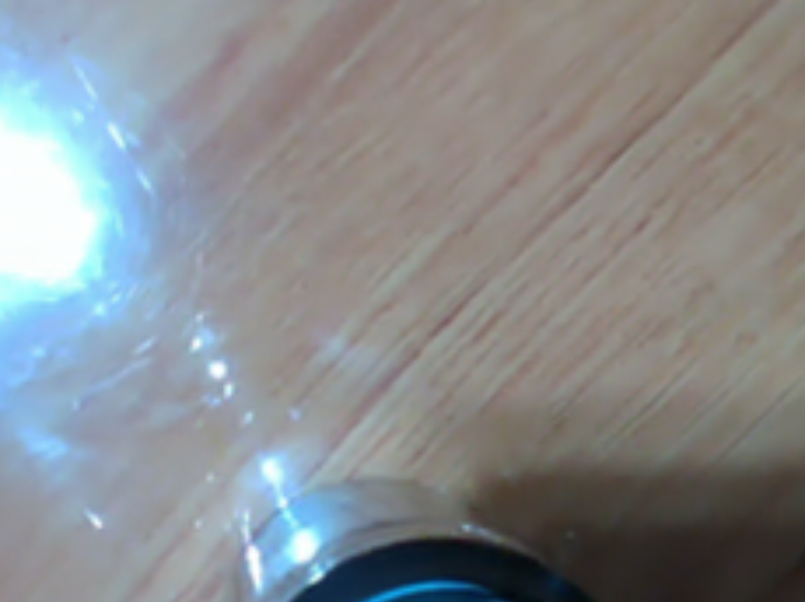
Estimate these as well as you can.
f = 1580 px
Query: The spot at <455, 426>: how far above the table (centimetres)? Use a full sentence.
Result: The spot at <455, 426> is 0.0 cm above the table.
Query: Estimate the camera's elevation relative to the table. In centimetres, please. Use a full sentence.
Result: The camera is 34.6 cm above the table.
